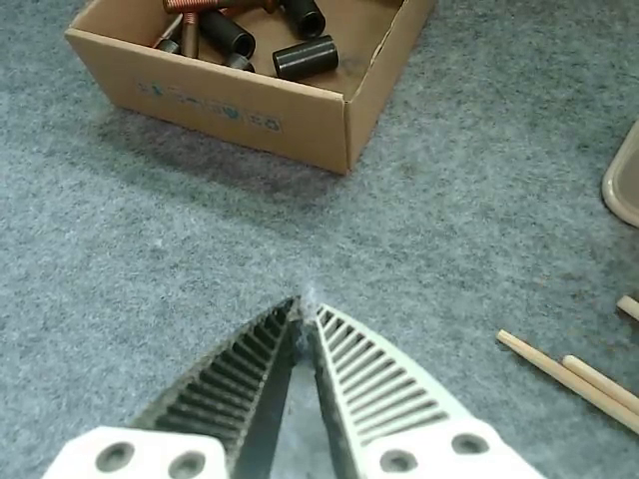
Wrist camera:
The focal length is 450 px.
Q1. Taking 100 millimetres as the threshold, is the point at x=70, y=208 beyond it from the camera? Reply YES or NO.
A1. YES

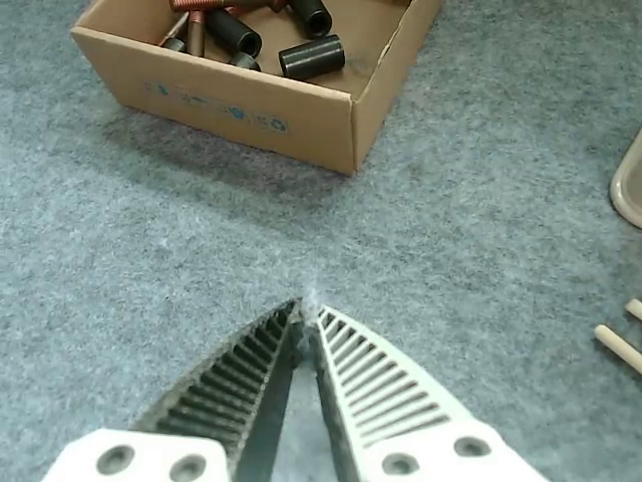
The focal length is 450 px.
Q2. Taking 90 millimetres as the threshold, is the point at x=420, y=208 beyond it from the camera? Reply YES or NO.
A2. YES

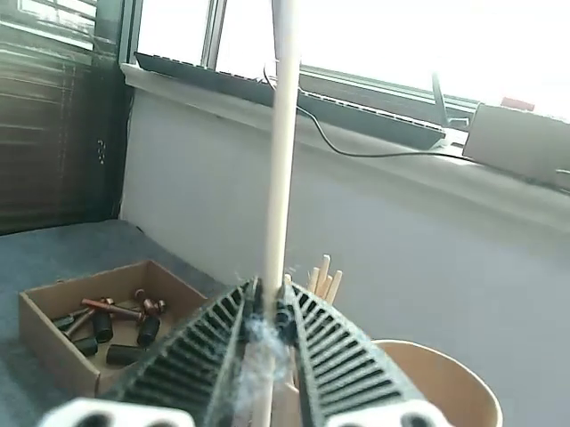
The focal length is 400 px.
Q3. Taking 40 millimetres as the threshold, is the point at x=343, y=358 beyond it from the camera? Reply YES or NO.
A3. YES

